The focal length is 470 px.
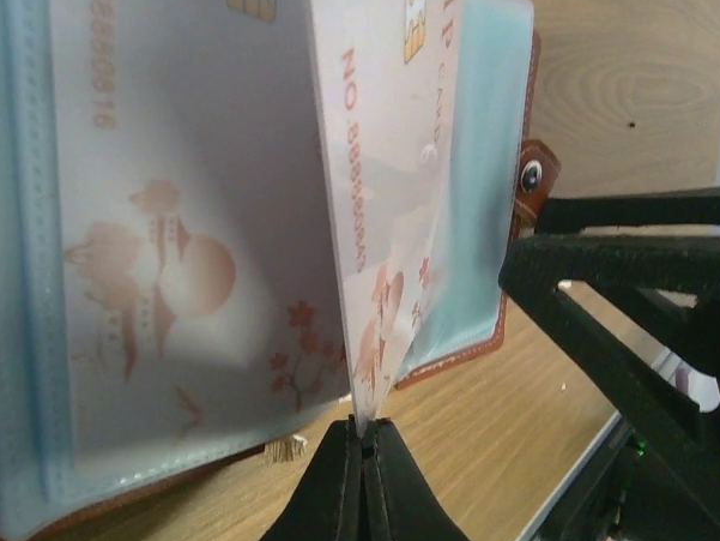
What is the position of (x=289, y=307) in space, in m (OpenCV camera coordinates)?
(-0.013, 0.007, 0.087)

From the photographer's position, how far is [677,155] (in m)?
0.313

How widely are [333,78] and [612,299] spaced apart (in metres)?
0.139

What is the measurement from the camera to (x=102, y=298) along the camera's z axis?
6.5 centimetres

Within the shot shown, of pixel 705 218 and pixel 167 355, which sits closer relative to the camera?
pixel 167 355

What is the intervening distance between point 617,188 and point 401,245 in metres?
0.195

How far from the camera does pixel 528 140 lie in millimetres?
148

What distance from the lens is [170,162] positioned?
0.068 meters

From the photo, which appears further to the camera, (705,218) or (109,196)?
(705,218)

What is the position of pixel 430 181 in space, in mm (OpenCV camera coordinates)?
(15, -19, 101)

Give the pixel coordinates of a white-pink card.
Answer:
[386,168]

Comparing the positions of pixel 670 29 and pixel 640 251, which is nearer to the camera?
pixel 640 251

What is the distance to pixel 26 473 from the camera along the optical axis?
61mm

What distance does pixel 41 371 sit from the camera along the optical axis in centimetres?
6.1

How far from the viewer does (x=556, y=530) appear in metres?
0.234

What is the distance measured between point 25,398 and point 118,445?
0.015 m

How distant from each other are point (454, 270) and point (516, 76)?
55 mm

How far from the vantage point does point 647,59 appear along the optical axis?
0.242 metres
